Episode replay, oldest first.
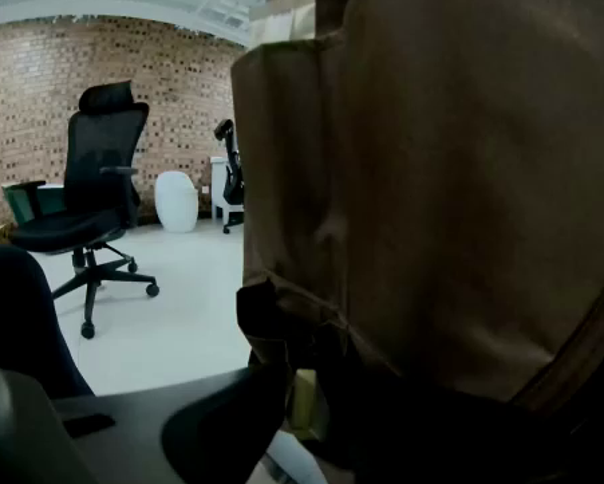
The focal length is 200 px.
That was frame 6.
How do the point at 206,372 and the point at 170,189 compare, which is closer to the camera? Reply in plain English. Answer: The closer one is the point at 206,372.
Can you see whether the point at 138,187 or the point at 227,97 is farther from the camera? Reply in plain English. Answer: the point at 227,97
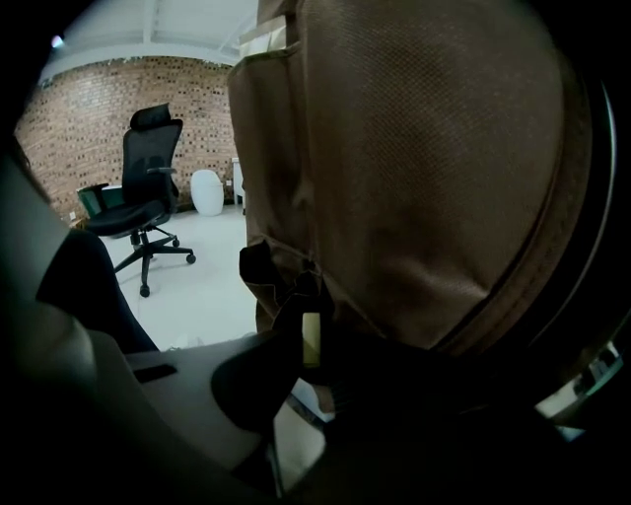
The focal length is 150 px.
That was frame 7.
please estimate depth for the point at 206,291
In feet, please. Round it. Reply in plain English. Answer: I'd say 2 ft.
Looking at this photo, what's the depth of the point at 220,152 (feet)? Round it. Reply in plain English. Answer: It's roughly 7 ft from the lens.
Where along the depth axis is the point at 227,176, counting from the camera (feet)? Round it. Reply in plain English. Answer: 8 ft or so.
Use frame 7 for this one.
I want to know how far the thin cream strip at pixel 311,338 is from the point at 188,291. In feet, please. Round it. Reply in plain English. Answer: They're about 3 ft apart.
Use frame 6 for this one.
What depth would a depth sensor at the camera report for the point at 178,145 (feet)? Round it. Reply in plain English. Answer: Close to 8 ft.
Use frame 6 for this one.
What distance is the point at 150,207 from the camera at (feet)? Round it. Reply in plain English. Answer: Maybe 8 ft.
